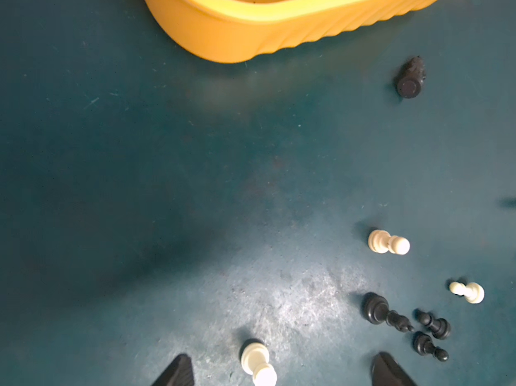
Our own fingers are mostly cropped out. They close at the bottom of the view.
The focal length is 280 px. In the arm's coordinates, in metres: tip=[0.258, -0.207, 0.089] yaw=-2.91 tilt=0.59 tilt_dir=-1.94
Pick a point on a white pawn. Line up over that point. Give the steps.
White pawn: pixel (256, 365)
Where the gripper would land: (235, 309)
Error right in the image ≈ 0.009 m
Error up in the image ≈ -0.028 m
Image right, in the arm's axes = (cos(yaw), sin(yaw)) = (cos(-2.91), sin(-2.91)) = (-0.973, -0.230)
Image up, in the arm's axes = (-sin(yaw), cos(yaw)) = (0.230, -0.973)
Move = error right · image right + error up · image up = 0.009 · (-0.973, -0.230) + (-0.028) · (0.230, -0.973) = (-0.015, 0.025) m
Goal = tip + move = (0.258, -0.207) + (-0.015, 0.025) = (0.243, -0.182) m
Distance to move = √((-0.015)² + 0.025²) = 0.029 m
Already lined up (within 0.02 m)? 0.029 ≥ 0.02, so no
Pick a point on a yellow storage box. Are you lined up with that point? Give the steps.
Yellow storage box: pixel (233, 19)
Where the gripper would land: (235, 309)
Error right in the image ≈ -0.013 m
Error up in the image ≈ 0.120 m
Image right, in the arm's axes = (cos(yaw), sin(yaw)) = (cos(-2.91), sin(-2.91)) = (-0.973, -0.230)
Image up, in the arm's axes = (-sin(yaw), cos(yaw)) = (0.230, -0.973)
Move = error right · image right + error up · image up = -0.013 · (-0.973, -0.230) + 0.120 · (0.230, -0.973) = (0.040, -0.114) m
Goal = tip + move = (0.258, -0.207) + (0.040, -0.114) = (0.298, -0.321) m
Distance to move = √(0.040² + (-0.114)²) = 0.121 m
Lined up (within 0.02 m)? 0.121 ≥ 0.02, so no
